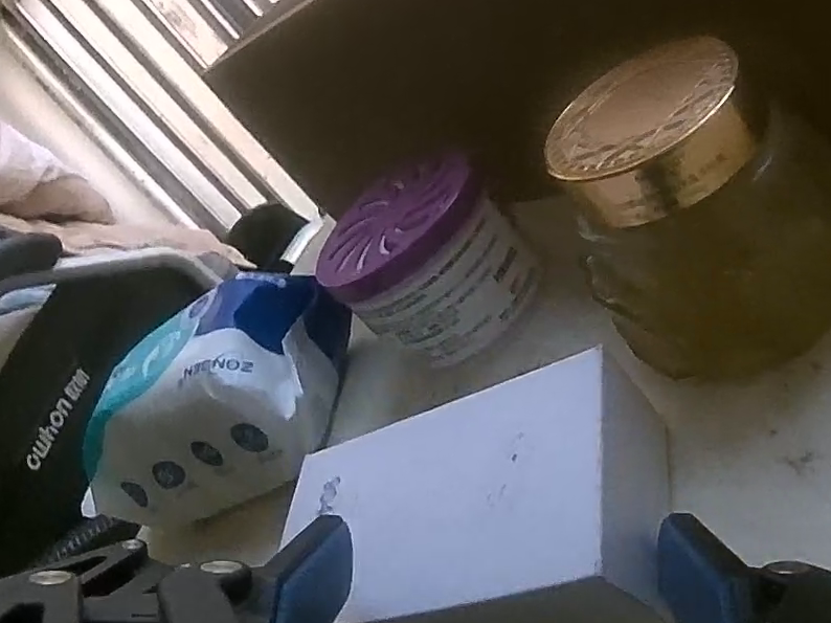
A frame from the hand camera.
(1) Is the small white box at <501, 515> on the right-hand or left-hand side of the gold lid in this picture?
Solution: Left.
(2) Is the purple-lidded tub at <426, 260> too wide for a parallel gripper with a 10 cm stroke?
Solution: No.
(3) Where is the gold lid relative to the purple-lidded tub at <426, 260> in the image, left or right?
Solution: Right.
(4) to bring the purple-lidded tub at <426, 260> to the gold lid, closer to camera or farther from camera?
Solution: Closer.
